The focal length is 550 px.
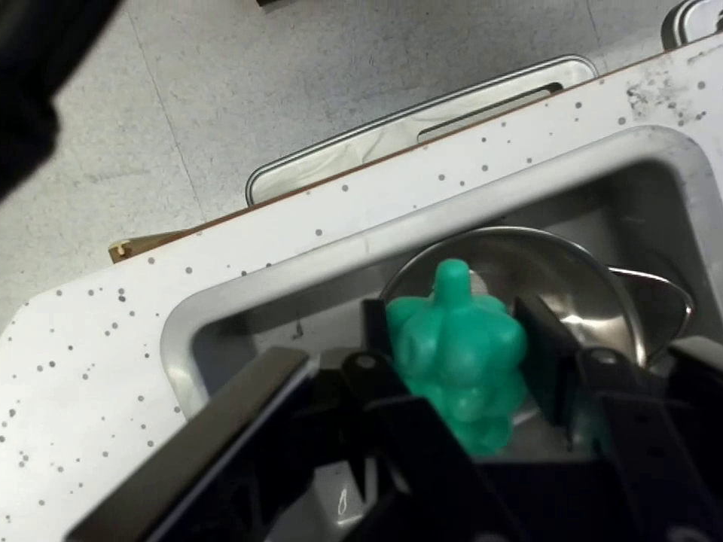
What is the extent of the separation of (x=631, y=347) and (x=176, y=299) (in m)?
0.20

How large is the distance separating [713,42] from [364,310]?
0.18m

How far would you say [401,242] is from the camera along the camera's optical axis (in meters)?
0.23

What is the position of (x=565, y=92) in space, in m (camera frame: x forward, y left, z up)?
(0.225, -0.083, 0.073)

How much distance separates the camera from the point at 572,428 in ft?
0.43

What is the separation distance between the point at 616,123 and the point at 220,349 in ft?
0.65

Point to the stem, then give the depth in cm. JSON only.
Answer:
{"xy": [453, 282], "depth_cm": 15.8}

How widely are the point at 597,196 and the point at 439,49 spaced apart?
1.813 ft

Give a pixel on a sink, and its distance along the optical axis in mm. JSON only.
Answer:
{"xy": [362, 245], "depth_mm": 231}

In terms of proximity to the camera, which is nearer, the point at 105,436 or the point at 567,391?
the point at 567,391

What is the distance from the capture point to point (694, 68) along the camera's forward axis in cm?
22.2

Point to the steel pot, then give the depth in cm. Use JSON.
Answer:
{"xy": [540, 275], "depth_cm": 24.8}

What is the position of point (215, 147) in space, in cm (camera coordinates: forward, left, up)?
(77.9, 20.7, 17.5)

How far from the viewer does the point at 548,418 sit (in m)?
0.14

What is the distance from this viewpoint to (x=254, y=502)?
99mm

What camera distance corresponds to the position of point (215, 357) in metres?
0.25

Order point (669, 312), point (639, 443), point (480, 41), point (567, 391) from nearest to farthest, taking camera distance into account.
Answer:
point (639, 443), point (567, 391), point (669, 312), point (480, 41)

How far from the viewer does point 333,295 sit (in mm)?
287

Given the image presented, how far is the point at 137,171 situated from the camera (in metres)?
0.79

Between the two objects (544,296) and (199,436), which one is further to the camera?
(544,296)
